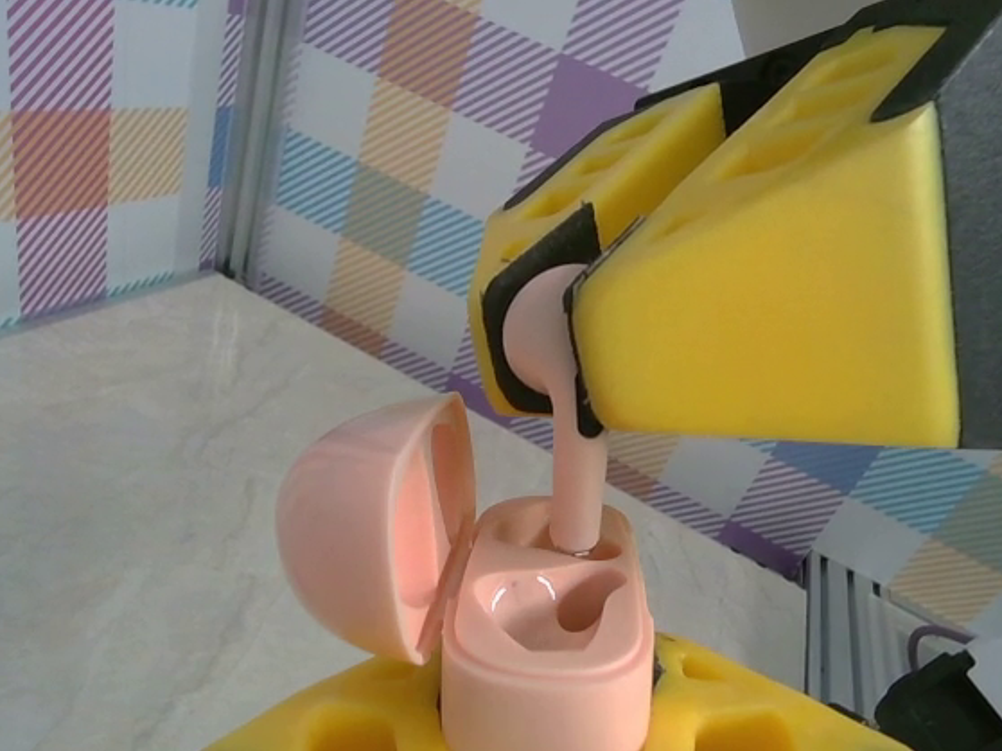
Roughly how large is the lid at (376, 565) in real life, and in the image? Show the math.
Physical size ≈ 2.7 cm
Edge pixels: (376, 412), (376, 653)
Size in pixels = 653 - 412 = 241 px
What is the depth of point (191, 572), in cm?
45.2
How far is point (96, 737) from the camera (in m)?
0.35
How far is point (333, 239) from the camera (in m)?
0.80
